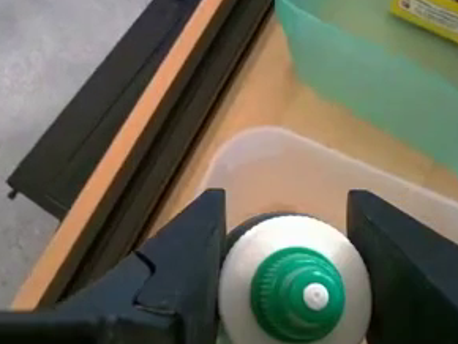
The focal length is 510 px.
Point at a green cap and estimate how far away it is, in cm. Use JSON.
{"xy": [297, 286], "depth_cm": 8.1}
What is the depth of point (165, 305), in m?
0.060
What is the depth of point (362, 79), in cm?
20.4
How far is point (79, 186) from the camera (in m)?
0.588
